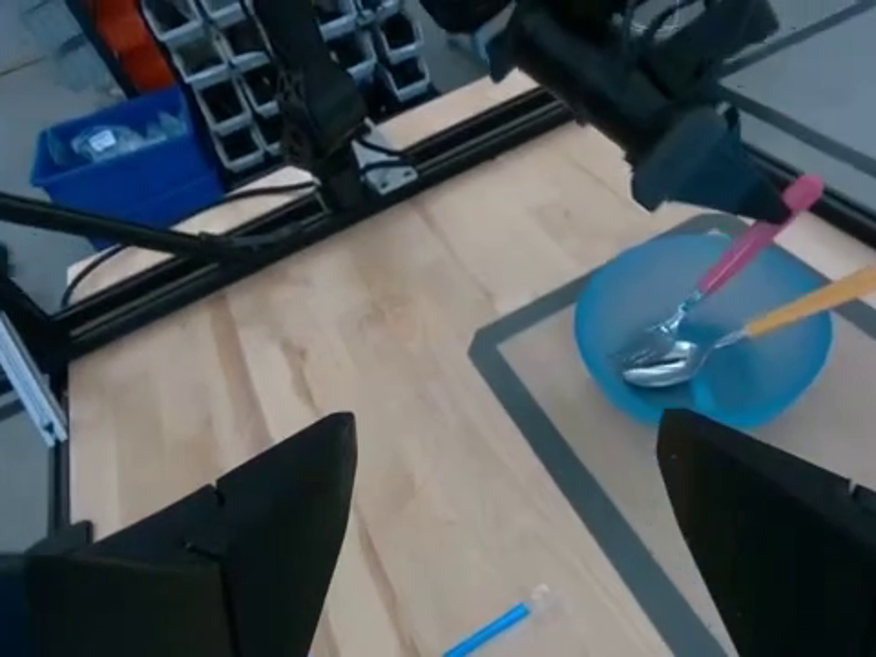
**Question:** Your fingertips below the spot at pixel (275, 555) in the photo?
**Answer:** No

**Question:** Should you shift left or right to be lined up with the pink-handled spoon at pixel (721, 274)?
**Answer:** Right

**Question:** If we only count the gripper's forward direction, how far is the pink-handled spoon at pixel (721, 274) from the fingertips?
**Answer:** 323mm

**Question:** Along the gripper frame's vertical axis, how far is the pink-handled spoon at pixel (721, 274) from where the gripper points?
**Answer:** Down 56mm

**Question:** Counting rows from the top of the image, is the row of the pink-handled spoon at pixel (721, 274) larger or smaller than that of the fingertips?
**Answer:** Smaller

